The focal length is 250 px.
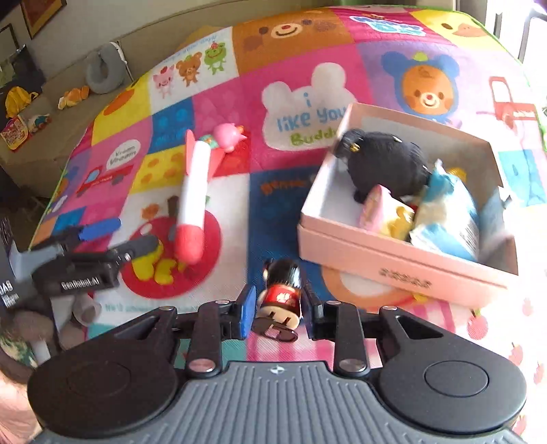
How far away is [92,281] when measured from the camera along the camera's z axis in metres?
0.153

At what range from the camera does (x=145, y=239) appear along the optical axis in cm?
21.1

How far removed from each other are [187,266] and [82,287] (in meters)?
0.123

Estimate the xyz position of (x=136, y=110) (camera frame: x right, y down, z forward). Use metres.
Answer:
(-0.288, -0.246, 0.427)

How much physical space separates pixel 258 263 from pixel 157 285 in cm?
11.4

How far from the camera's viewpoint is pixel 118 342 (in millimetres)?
56

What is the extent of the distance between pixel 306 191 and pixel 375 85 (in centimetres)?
19.9

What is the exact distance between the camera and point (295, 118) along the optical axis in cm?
36.1

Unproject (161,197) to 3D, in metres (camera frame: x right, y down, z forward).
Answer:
(-0.160, -0.045, 0.329)

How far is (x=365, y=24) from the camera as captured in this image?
0.309 meters

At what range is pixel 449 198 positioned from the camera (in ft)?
0.643

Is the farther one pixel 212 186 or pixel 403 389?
pixel 212 186

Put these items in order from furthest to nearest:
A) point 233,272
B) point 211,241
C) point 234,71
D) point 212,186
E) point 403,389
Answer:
point 234,71, point 212,186, point 211,241, point 233,272, point 403,389

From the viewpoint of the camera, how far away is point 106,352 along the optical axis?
0.051m

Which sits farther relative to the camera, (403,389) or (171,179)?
(171,179)

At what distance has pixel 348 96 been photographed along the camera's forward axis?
327mm

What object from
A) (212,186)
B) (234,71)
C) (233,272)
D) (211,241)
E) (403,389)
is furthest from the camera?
(234,71)

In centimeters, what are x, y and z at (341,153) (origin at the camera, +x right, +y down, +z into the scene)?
(6.4, -7.5, 23.8)

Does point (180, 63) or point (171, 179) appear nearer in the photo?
point (171, 179)

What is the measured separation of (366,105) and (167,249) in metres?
0.298

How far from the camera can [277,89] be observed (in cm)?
35.6

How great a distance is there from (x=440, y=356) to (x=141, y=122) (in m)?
0.553

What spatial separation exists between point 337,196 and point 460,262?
0.159 m
